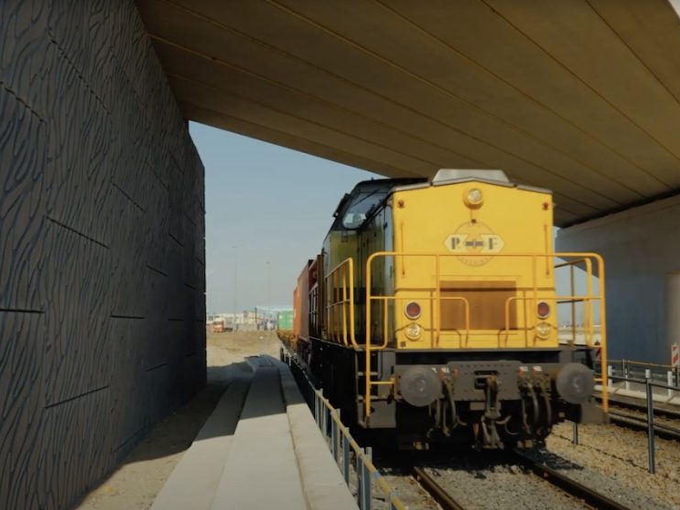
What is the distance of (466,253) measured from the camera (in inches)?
326

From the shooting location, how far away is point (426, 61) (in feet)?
40.5

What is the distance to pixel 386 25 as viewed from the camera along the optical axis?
10914mm

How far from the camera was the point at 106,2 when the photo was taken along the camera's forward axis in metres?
7.52

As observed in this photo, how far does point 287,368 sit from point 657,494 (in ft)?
54.8

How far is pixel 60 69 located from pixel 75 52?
1.76 feet

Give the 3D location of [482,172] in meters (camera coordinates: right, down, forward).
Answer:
(1.86, -1.07, 9.14)

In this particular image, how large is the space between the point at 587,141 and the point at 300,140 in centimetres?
712

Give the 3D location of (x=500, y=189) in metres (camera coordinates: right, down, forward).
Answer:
(2.00, -0.81, 8.76)

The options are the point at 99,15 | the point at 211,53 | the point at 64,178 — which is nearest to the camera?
the point at 64,178

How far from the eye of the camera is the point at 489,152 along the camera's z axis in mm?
18310

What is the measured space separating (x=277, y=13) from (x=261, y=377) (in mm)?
11015

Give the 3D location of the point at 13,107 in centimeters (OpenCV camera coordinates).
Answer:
(-225, -101, 483)

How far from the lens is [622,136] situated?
1646 centimetres

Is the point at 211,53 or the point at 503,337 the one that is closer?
the point at 503,337

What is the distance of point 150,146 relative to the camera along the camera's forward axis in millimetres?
10572

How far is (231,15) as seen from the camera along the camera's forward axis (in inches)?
412

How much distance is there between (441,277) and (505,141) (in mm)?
9761

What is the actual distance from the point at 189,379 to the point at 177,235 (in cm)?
372

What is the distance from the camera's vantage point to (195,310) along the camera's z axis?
17.5m

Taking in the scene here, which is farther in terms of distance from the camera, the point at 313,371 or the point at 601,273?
the point at 313,371

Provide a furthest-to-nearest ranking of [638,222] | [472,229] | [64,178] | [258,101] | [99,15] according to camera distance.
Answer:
[638,222]
[258,101]
[472,229]
[99,15]
[64,178]

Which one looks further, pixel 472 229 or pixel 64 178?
pixel 472 229
